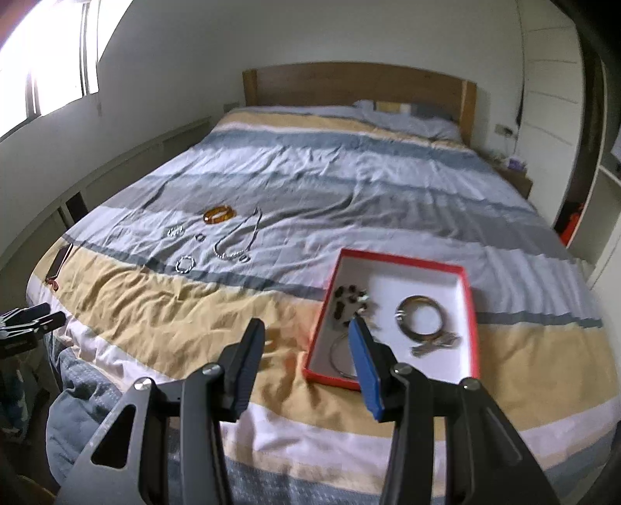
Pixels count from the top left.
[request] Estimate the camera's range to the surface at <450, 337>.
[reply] 27.3 cm, roughly.
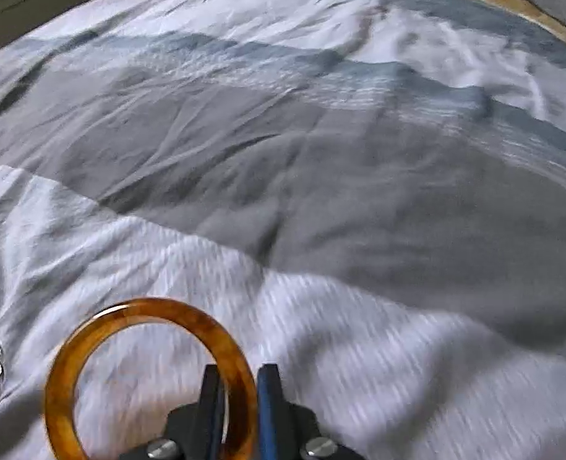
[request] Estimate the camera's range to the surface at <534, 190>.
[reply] 22.0 cm, roughly.
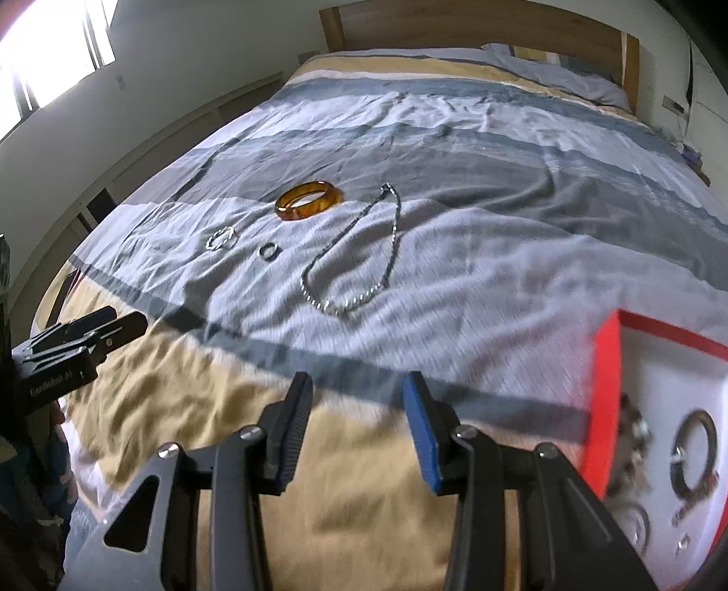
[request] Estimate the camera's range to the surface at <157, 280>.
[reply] 27.3 cm, roughly.
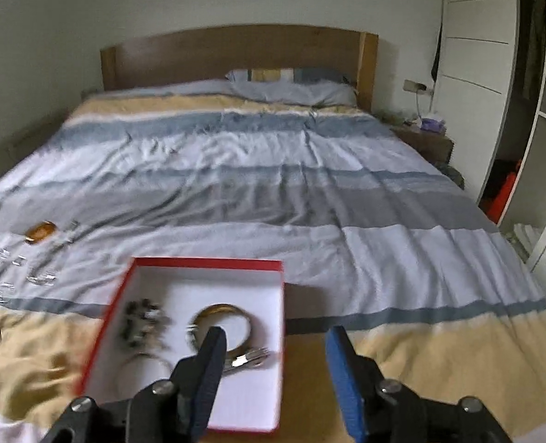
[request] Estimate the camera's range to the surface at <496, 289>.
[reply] 33.3 cm, roughly.
